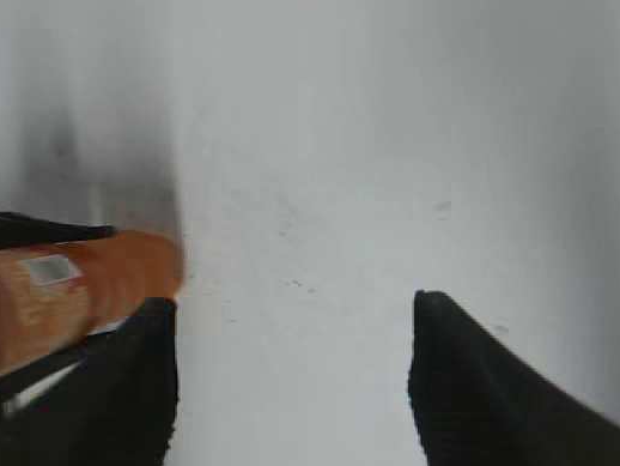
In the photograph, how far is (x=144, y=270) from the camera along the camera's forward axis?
14.76 inches

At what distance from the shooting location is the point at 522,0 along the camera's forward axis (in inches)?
13.78

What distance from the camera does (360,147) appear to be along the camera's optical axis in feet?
1.246

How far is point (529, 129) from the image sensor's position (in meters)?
0.357

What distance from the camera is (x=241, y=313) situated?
410 millimetres

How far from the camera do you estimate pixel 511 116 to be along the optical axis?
0.359 m

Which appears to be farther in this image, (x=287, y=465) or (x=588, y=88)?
(x=287, y=465)

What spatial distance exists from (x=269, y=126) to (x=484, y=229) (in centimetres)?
15.4

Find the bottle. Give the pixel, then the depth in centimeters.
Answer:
(48, 295), 28.9 centimeters

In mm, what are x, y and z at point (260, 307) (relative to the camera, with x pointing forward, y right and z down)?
(407, -34, 51)

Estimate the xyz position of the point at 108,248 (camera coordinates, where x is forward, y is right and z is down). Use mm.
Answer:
(356, -123, 9)

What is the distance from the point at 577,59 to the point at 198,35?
0.787 feet

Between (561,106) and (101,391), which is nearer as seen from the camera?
(101,391)

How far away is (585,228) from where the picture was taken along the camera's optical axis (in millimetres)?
356

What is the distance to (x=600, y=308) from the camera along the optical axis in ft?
1.180

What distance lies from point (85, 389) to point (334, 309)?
31.7 centimetres

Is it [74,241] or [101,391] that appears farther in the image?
[74,241]

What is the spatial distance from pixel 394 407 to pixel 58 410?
0.340 meters
